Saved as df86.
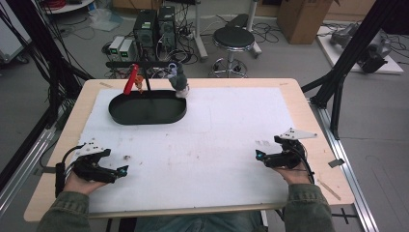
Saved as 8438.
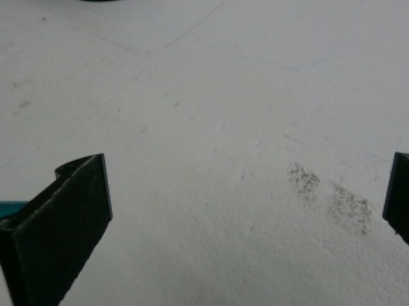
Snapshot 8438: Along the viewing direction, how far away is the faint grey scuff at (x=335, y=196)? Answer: 162 millimeters from the camera.
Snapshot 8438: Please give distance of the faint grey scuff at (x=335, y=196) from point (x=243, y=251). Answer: ~62 millimeters
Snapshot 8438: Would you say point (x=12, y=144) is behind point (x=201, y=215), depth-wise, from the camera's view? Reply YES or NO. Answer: YES
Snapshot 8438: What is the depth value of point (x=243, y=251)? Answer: That's 149 millimeters.
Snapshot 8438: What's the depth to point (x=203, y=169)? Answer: It's roughly 183 millimeters from the lens.
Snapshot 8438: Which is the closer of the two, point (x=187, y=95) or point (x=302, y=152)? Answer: Pretty sure it's point (x=302, y=152).
